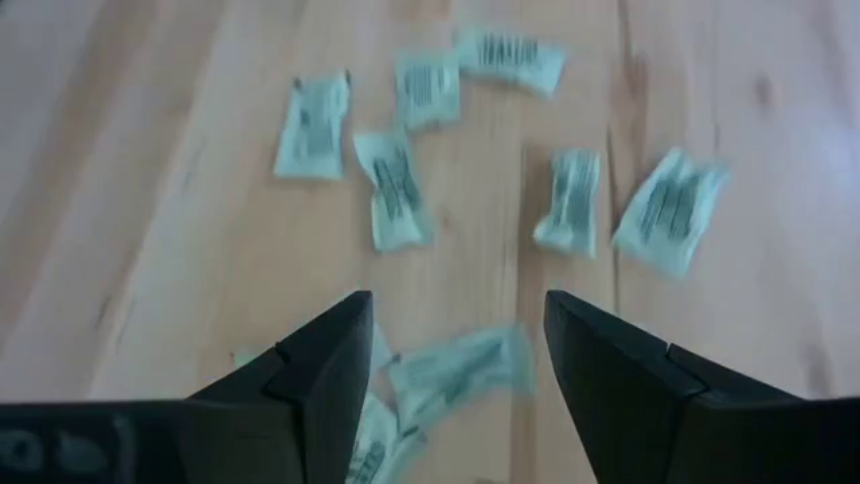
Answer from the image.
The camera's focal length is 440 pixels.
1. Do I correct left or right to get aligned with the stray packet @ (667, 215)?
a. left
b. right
b
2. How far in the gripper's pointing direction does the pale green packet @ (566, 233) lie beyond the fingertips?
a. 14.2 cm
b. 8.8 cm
b
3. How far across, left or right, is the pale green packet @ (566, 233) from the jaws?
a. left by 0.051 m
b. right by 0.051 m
b
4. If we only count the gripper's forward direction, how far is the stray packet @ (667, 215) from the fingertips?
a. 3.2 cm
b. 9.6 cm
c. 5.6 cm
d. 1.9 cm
b
